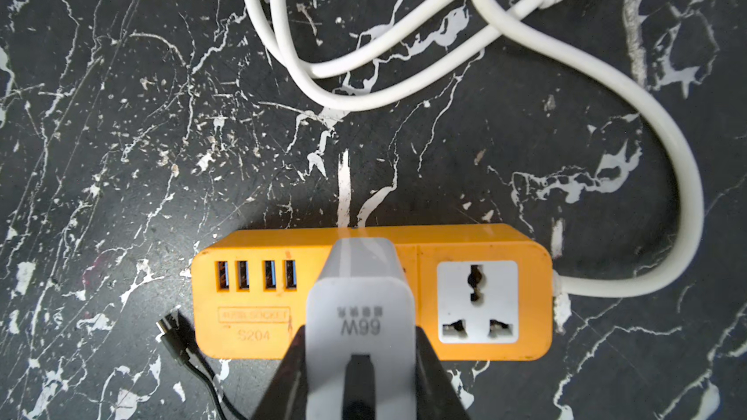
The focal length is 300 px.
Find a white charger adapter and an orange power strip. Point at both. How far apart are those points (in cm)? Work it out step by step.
White charger adapter: pixel (361, 285), depth ≈ 7.5 cm
Orange power strip: pixel (256, 303), depth ≈ 12.9 cm
Gap in the image plane ≈ 5.3 cm
Depth gap = 12.9 - 7.5 = 5.4 cm
Straight-line distance = √(gap in the image plane² + depth gap²) = √(5.3² + 5.4²) = 7.6 cm
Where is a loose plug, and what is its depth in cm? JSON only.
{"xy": [169, 325], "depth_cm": 17.0}
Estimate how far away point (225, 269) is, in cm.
13.3
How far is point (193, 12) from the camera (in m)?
0.157
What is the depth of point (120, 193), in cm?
16.6
